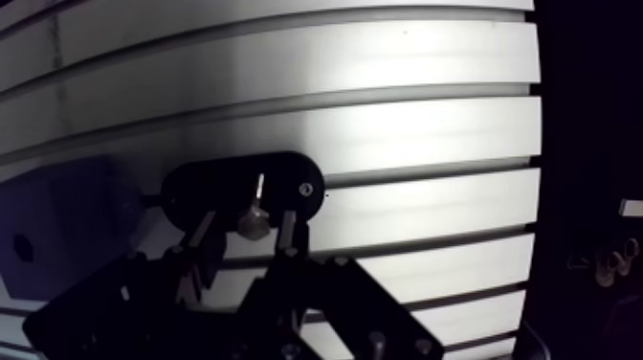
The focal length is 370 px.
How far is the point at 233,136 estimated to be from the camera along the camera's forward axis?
21.6 centimetres

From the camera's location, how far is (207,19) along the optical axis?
19.5 centimetres

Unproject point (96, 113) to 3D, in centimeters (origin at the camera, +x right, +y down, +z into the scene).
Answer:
(-14.9, -5.1, 21.0)

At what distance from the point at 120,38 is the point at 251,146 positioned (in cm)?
11.4

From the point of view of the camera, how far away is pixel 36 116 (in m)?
0.209

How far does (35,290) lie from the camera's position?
171 mm

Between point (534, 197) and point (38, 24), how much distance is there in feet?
1.247

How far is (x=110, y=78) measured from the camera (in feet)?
0.669

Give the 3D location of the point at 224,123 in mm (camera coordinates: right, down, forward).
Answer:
(-56, -40, 214)

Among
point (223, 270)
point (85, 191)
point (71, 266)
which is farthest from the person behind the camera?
point (223, 270)

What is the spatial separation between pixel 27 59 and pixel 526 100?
35.6cm

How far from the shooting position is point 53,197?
15.7 centimetres

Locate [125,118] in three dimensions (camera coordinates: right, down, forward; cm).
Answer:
(-12.4, -4.7, 21.1)

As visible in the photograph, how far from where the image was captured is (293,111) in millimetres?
213

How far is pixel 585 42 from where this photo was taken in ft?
2.621

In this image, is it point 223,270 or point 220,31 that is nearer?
point 220,31

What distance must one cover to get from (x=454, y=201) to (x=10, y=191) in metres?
0.275

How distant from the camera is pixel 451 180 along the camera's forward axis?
0.225 m

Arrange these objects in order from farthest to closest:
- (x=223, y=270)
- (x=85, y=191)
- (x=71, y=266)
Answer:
(x=223, y=270)
(x=85, y=191)
(x=71, y=266)

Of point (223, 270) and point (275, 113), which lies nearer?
point (275, 113)

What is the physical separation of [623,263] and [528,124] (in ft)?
5.491

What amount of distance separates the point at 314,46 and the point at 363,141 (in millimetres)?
63

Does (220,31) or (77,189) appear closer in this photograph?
(77,189)
